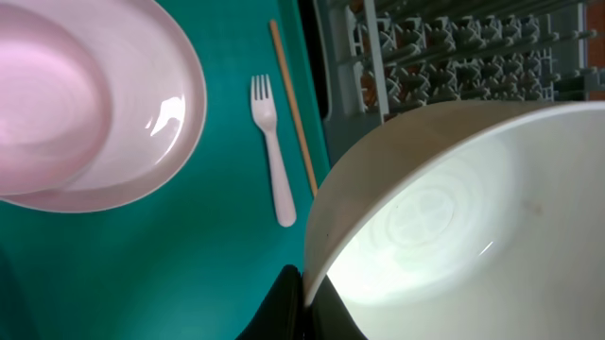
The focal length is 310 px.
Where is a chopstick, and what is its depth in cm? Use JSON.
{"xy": [274, 24], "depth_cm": 31.4}
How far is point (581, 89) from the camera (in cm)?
51.3
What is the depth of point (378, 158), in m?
0.09
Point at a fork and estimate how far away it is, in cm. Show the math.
Position in the image: (261, 94)
Edges: (256, 75), (286, 226)
Size in pixels = √((286 − 256)² + (226 − 75)²) = 154 px
True size ≈ 16.0 cm
Depth = focal length × true size ÷ size in pixels = 310 × 16.0 ÷ 154 = 32.2 cm
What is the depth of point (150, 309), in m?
0.28
